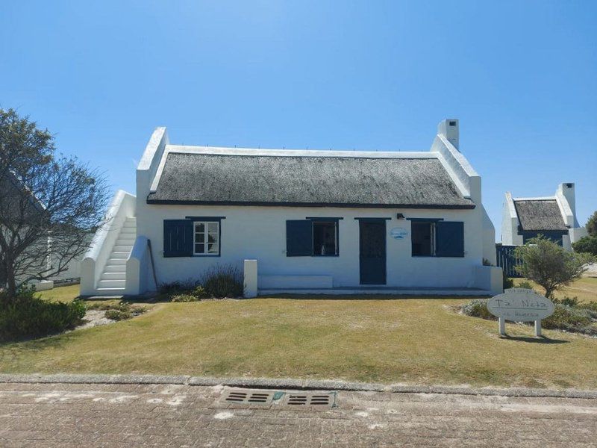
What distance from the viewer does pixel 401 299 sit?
40.9 feet

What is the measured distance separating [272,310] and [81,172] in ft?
19.0

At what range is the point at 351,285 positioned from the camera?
14312mm

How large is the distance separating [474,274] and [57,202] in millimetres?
13183

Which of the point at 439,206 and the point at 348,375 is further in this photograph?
the point at 439,206

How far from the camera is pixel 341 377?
564 centimetres

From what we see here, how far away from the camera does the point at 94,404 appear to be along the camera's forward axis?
4.86m

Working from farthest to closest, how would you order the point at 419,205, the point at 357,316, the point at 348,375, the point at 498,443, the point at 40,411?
1. the point at 419,205
2. the point at 357,316
3. the point at 348,375
4. the point at 40,411
5. the point at 498,443

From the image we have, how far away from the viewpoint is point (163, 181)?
14359mm

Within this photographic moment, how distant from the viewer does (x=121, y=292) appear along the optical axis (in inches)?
497

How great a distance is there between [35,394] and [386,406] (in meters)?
4.38

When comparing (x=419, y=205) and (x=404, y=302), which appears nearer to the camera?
(x=404, y=302)

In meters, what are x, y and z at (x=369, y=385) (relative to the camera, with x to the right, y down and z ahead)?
(0.92, 2.11, 5.34)

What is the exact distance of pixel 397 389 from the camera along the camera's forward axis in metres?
5.23

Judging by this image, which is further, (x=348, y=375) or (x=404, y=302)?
(x=404, y=302)

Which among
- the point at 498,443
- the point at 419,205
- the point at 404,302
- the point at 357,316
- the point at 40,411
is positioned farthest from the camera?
the point at 419,205

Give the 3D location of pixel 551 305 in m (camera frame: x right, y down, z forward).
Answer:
(4.97, 1.60, 8.03)

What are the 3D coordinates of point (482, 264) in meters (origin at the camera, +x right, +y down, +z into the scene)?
(6.71, 1.48, 14.94)

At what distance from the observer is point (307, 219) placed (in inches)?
561

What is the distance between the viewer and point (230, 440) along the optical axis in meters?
4.01

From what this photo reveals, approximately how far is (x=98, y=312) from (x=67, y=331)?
180 cm

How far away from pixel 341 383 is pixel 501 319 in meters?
4.40

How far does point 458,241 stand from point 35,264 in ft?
45.2
